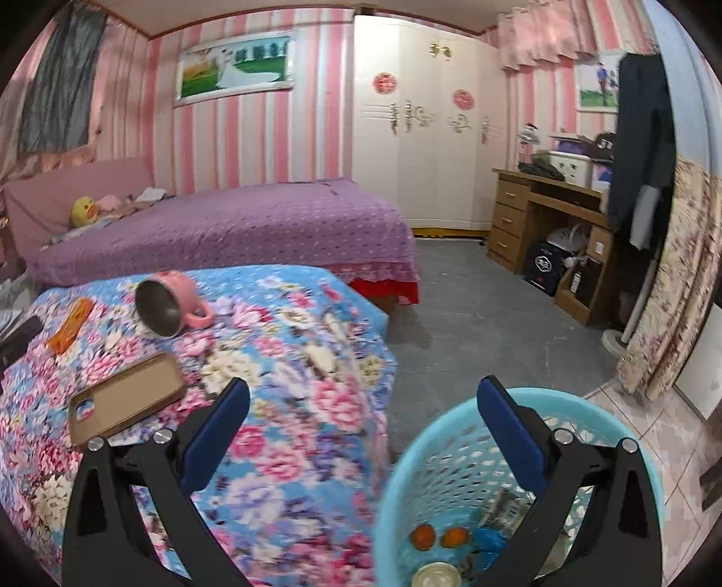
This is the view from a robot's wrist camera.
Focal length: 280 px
[request] Depth estimate for the spot at (385, 277), please. (Unit: inches)
[reply] 41.6
[request] Which is further into the scene, the spot at (159, 191) or the spot at (188, 328)?
[reply] spot at (159, 191)
[request] For the log: distance between the spot at (182, 134) and the spot at (188, 328) in inches?
[reply] 119.6
[request] What is the depth value of the spot at (182, 134) in inches?
[reply] 83.3
[request] Say how far the spot at (159, 191) is from the spot at (352, 519). (Unit: inches)
[reply] 124.5
[request] What's the camera depth reading for the spot at (352, 519) in inches?
[reply] 5.1
[request] Estimate the real-world distance between the spot at (440, 158) and the spot at (526, 464). (Unit: inches)
[reply] 102.4
[request] Is the spot at (440, 158) nearer to the point the photo was taken from than the spot at (526, 464)? Write 1 for yes and 0 for no.
[reply] 0
